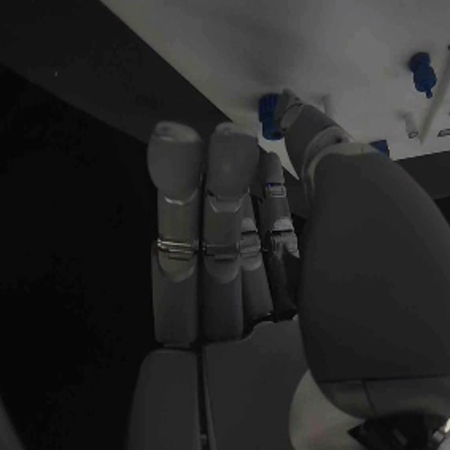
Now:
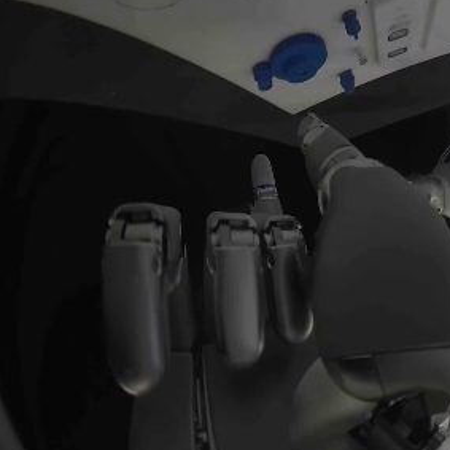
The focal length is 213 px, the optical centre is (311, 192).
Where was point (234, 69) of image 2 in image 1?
[230, 91]
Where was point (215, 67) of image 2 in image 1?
[200, 79]
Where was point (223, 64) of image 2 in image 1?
[214, 78]
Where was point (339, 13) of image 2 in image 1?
[408, 53]
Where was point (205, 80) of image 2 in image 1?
[185, 97]
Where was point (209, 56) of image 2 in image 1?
[192, 55]
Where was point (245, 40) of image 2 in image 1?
[256, 45]
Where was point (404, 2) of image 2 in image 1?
out of view
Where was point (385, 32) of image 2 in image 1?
out of view
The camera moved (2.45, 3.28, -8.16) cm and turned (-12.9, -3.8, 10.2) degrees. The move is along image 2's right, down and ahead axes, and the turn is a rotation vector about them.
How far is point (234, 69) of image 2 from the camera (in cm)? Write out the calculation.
Same point in image 1: (230, 91)
Lens distortion: too large to triangulate
Depth ≈ 19.9 cm
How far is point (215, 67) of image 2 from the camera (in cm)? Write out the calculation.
Same point in image 1: (200, 79)
Lens distortion: too large to triangulate
Depth ≈ 18.5 cm
